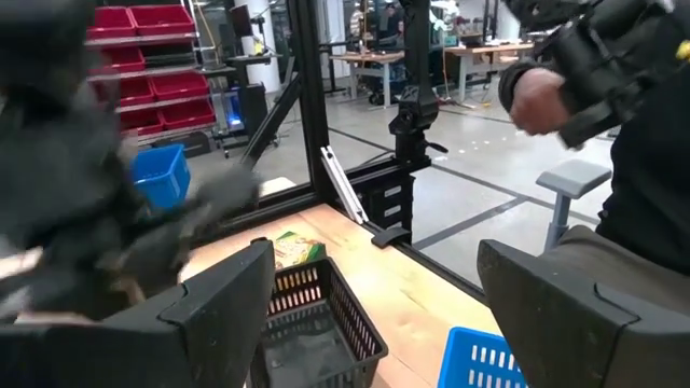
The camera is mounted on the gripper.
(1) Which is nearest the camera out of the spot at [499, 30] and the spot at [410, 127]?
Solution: The spot at [410, 127].
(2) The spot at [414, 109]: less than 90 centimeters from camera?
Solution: Yes.
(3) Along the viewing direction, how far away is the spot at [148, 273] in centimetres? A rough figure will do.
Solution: It's roughly 18 centimeters from the lens.
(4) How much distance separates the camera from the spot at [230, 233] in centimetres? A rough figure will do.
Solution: The spot at [230, 233] sits about 58 centimeters away.
